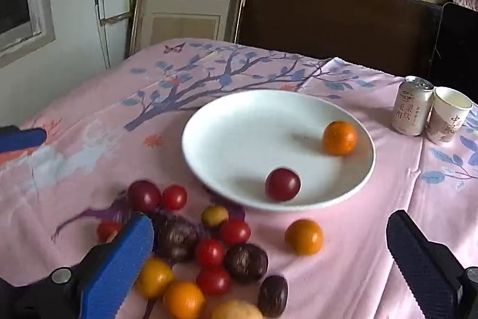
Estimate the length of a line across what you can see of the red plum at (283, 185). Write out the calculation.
Physical size ≈ 3.8 cm
Edge pixels: (265, 185), (300, 185)
Size in the image = 300 - 265 = 35 px
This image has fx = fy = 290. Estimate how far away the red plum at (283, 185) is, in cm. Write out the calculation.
Distance = focal length * physical size / size in the image = 290 * 3.8 / 35 = 31.5 cm
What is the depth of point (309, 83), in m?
0.591
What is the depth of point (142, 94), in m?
0.523
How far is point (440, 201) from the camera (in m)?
0.334
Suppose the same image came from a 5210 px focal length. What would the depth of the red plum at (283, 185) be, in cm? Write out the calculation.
Distance = focal length * physical size / size in the image = 5210 * 3.8 / 35 = 565.7 cm
